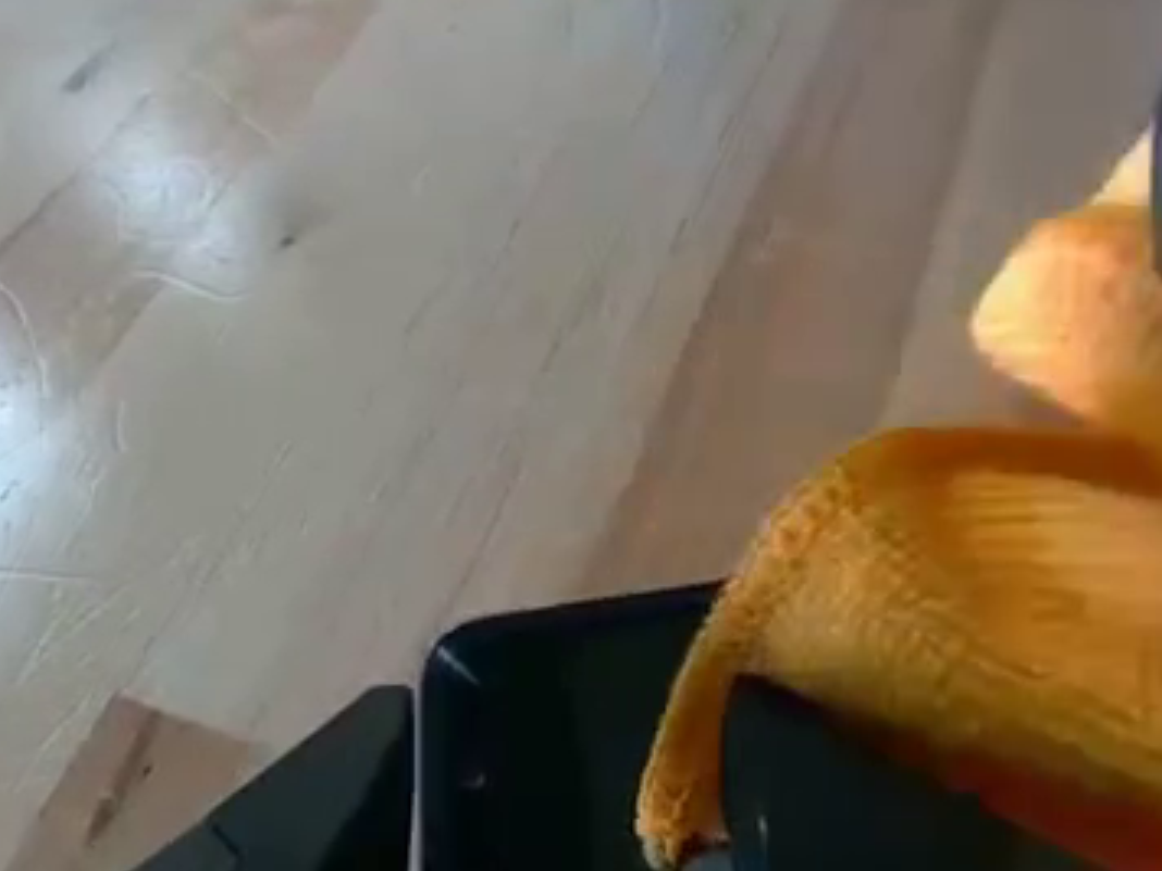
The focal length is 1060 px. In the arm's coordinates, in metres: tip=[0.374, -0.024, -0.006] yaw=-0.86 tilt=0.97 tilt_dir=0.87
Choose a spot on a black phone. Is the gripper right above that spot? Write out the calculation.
Black phone: at (540, 840)
Where the gripper would land: (570, 760)
Offset right in the image ≈ -0.004 m
Offset up in the image ≈ -0.007 m
Image right, in the arm's axes = (cos(yaw), sin(yaw)) = (cos(-0.86), sin(-0.86)) = (0.652, -0.758)
Image up, in the arm's axes = (-sin(yaw), cos(yaw)) = (0.758, 0.652)
Move = offset right × image right + offset up × image up = -0.004 × (0.652, -0.758) + (-0.007) × (0.758, 0.652) = (-0.008, -0.002) m
Target = tip + move = (0.374, -0.024) + (-0.008, -0.002) = (0.366, -0.026) m
Length of the move = √((-0.008)² + (-0.002)²) = 0.008 m
Lined up (within 0.02 m)? 0.008 < 0.02, so yes
